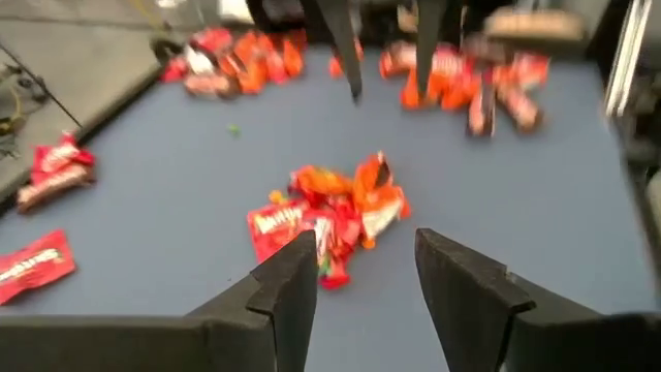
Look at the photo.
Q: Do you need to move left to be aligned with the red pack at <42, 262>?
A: Yes.
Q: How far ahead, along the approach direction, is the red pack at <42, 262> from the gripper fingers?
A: 8.5 in.
